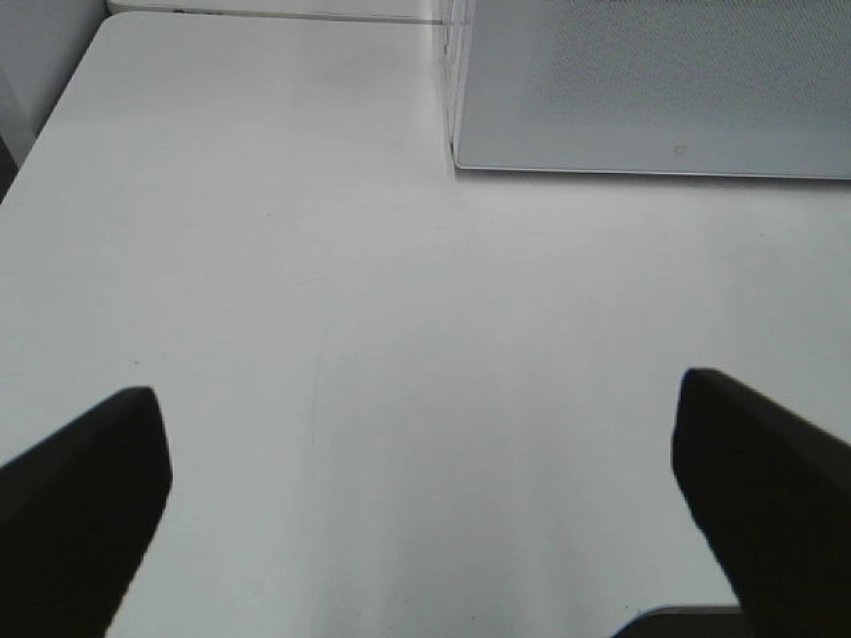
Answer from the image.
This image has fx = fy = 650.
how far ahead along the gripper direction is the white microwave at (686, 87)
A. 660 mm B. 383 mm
B.
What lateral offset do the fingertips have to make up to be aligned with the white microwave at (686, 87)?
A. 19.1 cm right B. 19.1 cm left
A.
